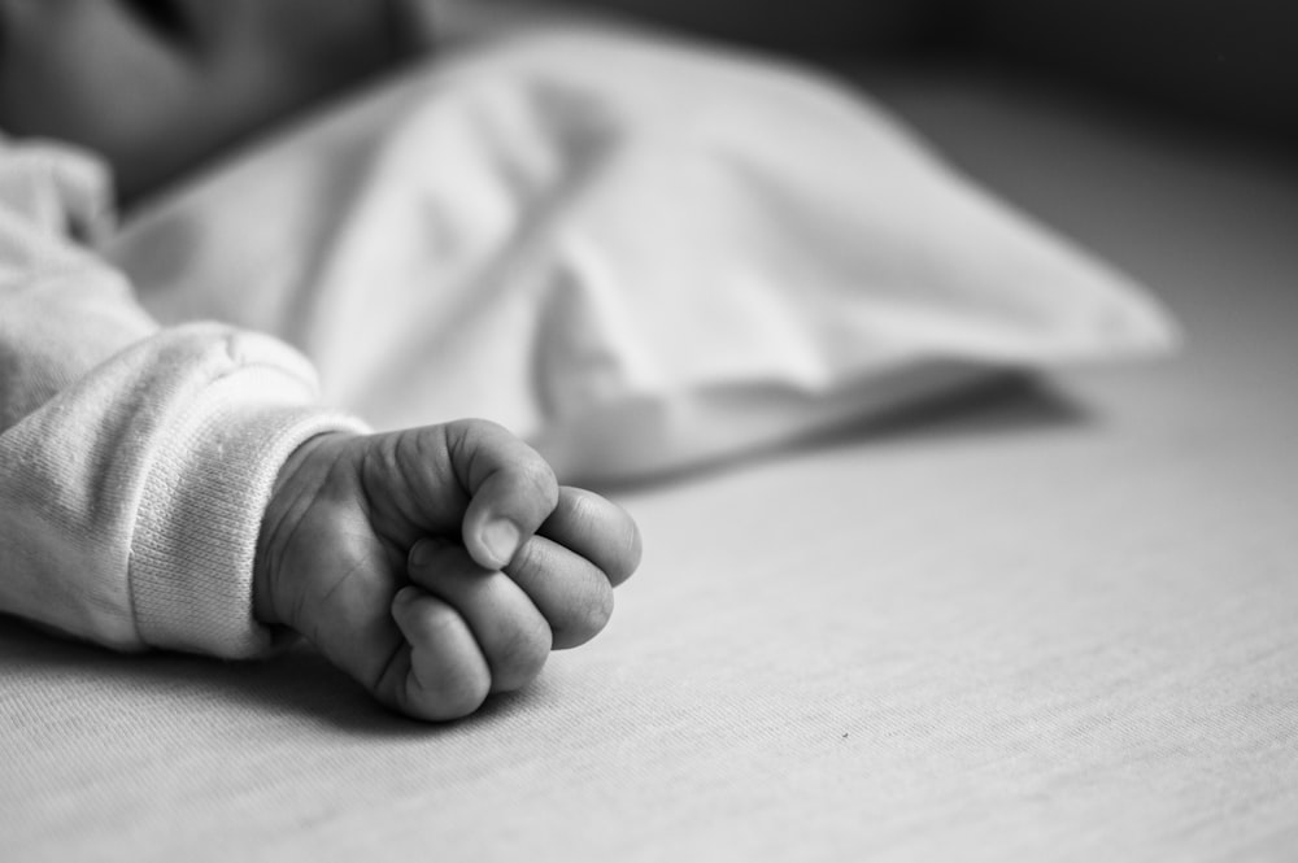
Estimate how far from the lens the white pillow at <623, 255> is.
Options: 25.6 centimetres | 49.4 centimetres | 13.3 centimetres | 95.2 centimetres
49.4 centimetres

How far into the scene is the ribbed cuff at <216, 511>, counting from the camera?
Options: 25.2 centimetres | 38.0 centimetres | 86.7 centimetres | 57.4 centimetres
38.0 centimetres

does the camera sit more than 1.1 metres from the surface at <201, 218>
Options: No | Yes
No

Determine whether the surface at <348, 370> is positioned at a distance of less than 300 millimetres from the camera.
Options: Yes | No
No

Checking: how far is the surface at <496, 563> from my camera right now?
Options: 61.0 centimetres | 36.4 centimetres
36.4 centimetres

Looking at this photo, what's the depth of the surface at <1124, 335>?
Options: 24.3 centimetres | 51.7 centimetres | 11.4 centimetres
51.7 centimetres

